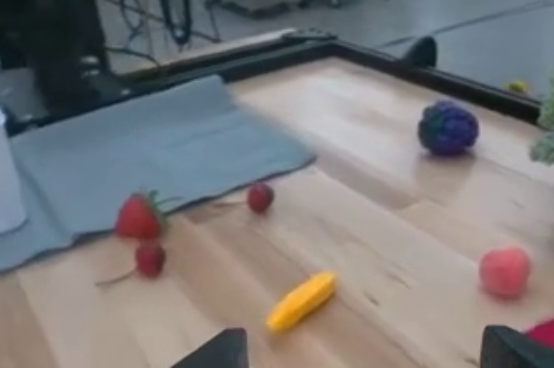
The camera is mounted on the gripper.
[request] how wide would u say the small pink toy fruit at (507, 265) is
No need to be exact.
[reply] 3 cm
